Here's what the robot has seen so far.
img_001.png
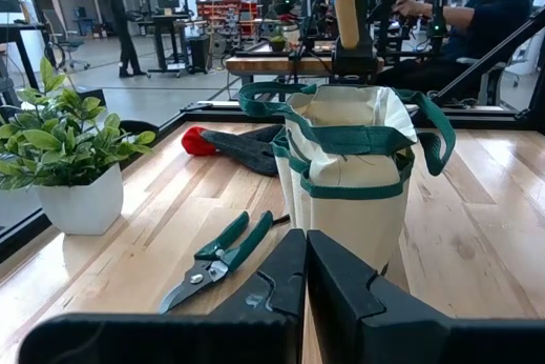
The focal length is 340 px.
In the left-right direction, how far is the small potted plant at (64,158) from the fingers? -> 20.9 cm left, approximately.
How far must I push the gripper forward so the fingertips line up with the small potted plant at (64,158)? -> 21.1 cm along the approach axis.
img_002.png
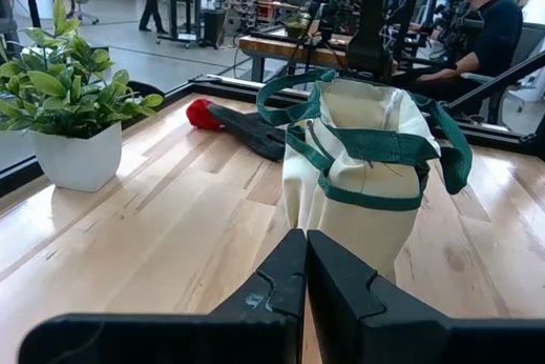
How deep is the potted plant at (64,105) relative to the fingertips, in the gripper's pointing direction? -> Still 21.0 cm.
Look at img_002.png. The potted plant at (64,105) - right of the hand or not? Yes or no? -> no
